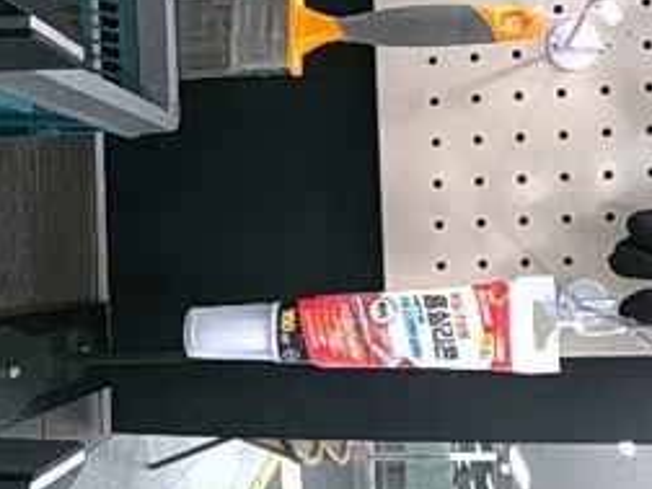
(1) I'd like to know which is nearer the camera: the surface at [311, 417] or the surface at [560, 267].
Solution: the surface at [560, 267]
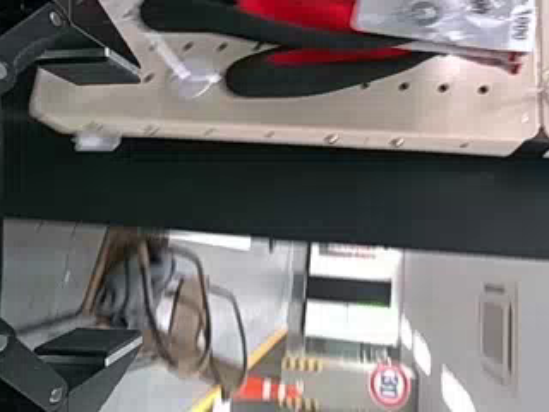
(2) I'd like to know which is nearer the camera: the surface at [122, 167] or the surface at [364, 237].
Solution: the surface at [364, 237]
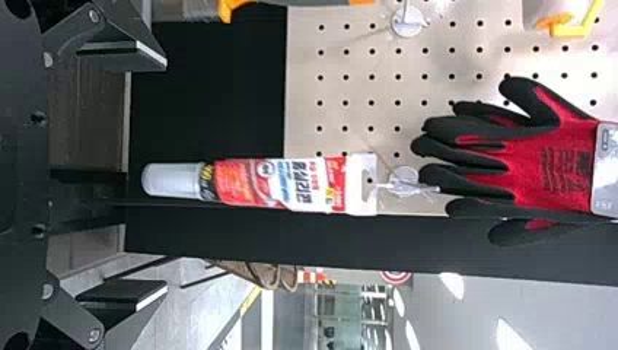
(3) I'd like to know which is nearer the camera: the surface at [245, 257] or the surface at [459, 333].
Solution: the surface at [245, 257]
